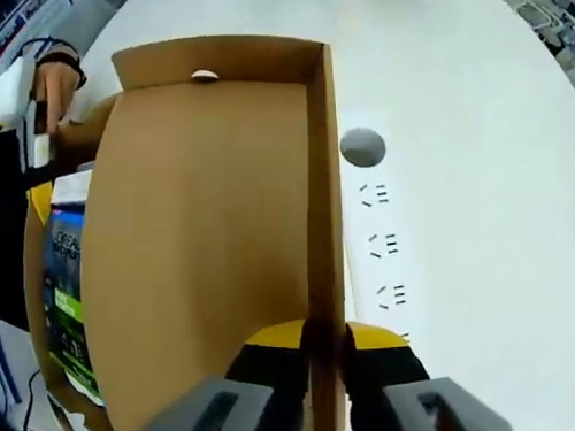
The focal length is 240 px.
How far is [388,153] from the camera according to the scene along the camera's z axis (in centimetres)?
19.8

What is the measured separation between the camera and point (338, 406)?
3.24 inches

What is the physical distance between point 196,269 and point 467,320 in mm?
221

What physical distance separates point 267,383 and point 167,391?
109 millimetres

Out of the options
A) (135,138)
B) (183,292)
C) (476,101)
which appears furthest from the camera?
(476,101)

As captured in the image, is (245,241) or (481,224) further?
(481,224)

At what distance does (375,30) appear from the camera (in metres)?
0.237

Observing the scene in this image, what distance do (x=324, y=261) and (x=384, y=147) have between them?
5.52 inches

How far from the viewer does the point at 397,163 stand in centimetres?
19.5

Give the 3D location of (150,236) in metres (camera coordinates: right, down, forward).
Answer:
(-0.088, 0.013, 0.136)

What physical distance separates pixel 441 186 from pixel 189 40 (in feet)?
0.774

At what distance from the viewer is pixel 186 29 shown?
0.287 meters

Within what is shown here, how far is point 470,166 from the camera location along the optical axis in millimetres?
185

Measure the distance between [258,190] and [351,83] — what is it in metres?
0.166

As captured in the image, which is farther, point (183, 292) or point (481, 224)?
point (481, 224)

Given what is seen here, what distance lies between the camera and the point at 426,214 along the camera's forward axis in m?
0.182

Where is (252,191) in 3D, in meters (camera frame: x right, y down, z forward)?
(-0.021, -0.014, 0.143)

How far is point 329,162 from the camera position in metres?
0.112

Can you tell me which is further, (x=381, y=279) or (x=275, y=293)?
(x=381, y=279)

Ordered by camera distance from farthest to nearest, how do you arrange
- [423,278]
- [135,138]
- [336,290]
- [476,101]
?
[476,101] → [423,278] → [135,138] → [336,290]

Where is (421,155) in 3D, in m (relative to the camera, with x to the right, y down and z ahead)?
(0.122, -0.056, 0.194)

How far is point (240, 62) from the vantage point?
148 millimetres

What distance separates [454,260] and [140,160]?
261mm
